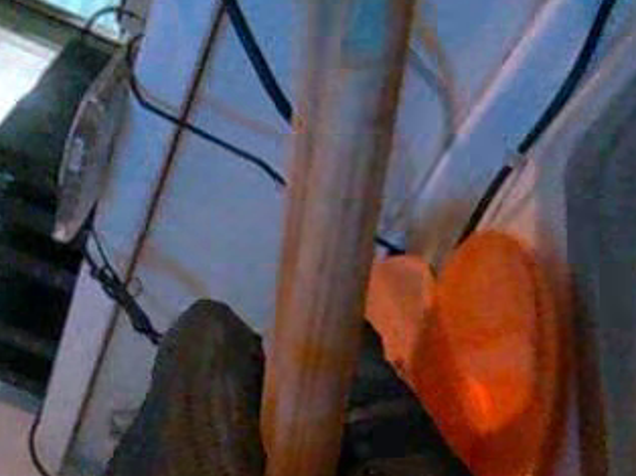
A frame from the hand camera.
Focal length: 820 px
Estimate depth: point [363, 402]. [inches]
2.8
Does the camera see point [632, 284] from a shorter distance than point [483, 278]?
Yep.
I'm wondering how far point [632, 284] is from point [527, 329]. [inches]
1.9
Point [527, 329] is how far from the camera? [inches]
14.0
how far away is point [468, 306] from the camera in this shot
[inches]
15.4
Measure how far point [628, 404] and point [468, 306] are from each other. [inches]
4.2
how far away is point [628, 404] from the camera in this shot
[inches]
11.6
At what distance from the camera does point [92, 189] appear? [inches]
20.3
